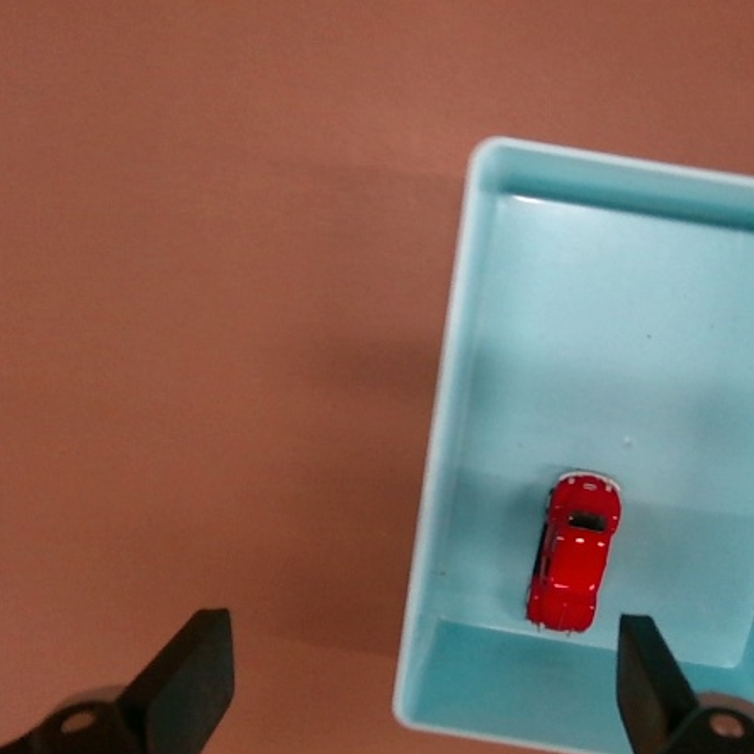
<question>If this photo were flipped top-to-bottom, on which side would the toy appear, left or right?</question>
<answer>right</answer>
<question>If the toy were pushed to the right in the image, would it end up nearer the photo's centre?</question>
<answer>no</answer>
